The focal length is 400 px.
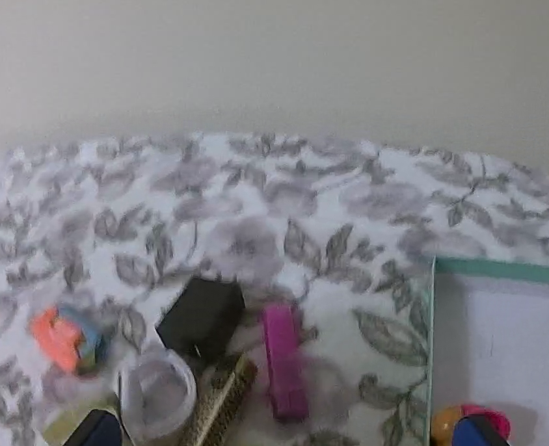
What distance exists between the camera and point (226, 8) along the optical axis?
0.400 metres

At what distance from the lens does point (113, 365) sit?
250mm

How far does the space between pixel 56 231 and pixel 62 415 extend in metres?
0.270

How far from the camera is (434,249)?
0.285m

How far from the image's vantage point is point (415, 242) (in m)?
0.292

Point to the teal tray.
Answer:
(433, 359)

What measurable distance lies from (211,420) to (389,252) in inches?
7.00

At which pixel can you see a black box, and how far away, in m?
(202, 323), 0.233 m

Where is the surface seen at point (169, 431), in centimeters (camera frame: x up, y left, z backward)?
(-10.9, 5.8, -18.8)

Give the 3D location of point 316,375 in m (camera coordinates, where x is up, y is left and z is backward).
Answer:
(-0.091, -0.025, -0.226)

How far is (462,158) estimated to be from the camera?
379 millimetres

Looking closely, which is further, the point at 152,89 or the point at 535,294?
the point at 152,89

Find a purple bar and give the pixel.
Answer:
(285, 372)

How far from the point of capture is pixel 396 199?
0.340m

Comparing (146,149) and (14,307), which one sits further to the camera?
(146,149)

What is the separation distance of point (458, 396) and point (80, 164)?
1.687ft

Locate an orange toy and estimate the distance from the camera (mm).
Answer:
[69,339], 247 mm

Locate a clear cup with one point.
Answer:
(157, 391)

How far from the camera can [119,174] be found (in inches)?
17.73

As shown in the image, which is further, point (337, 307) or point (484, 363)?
point (337, 307)

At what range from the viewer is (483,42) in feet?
1.080

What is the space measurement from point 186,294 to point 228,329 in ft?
0.120
